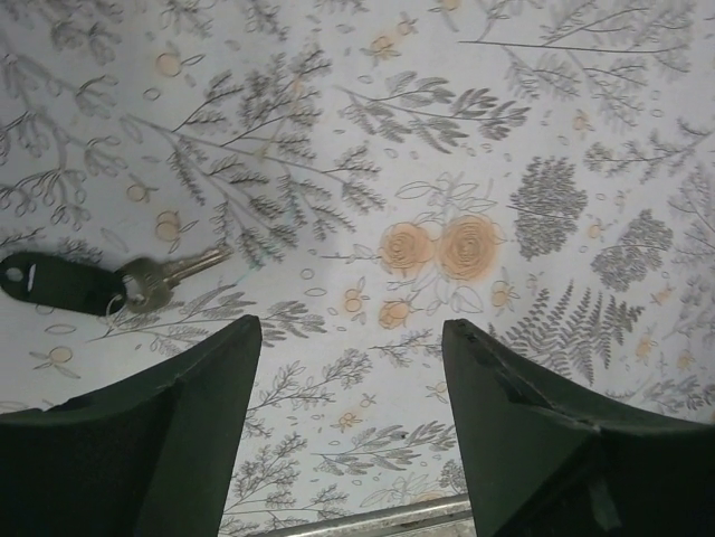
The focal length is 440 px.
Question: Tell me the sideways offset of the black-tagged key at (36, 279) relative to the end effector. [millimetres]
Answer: Left: 131 millimeters

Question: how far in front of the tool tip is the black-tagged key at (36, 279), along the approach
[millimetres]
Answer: 32 millimeters

